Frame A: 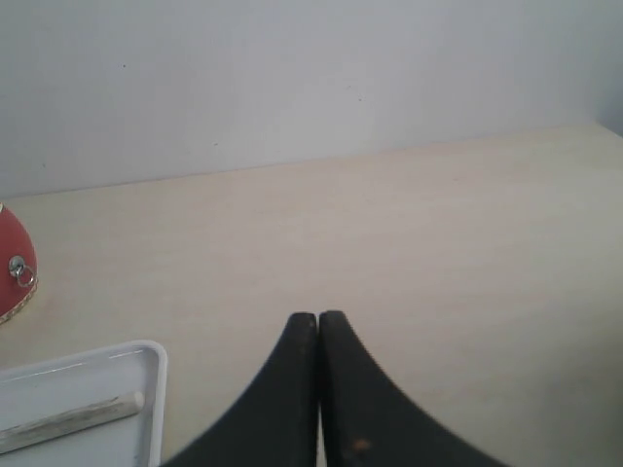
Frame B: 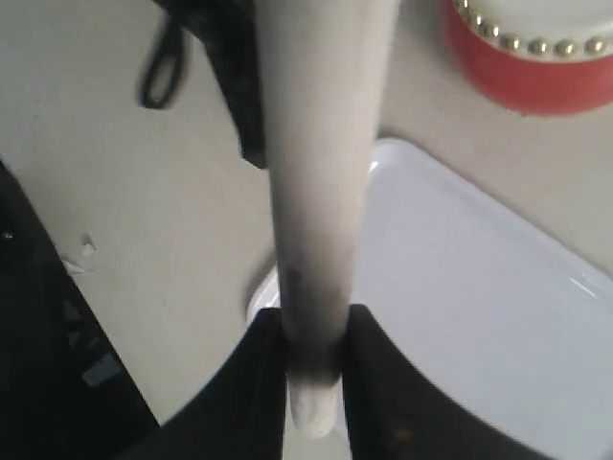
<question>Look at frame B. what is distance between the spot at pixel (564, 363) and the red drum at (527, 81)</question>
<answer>17.9 cm</answer>
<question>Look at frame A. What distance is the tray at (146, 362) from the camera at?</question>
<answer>38.0 cm</answer>
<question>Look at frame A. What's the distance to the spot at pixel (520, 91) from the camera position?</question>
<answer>66.8 cm</answer>
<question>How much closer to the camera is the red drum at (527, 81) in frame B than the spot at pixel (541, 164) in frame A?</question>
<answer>35.0 cm</answer>
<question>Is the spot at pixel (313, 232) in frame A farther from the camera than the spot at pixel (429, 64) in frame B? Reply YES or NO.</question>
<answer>YES</answer>
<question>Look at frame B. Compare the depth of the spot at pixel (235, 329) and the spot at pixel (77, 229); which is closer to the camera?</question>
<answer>the spot at pixel (235, 329)</answer>
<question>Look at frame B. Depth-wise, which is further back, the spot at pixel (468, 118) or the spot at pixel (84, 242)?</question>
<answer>the spot at pixel (84, 242)</answer>
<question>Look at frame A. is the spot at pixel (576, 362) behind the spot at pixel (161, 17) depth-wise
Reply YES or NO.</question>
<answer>NO</answer>
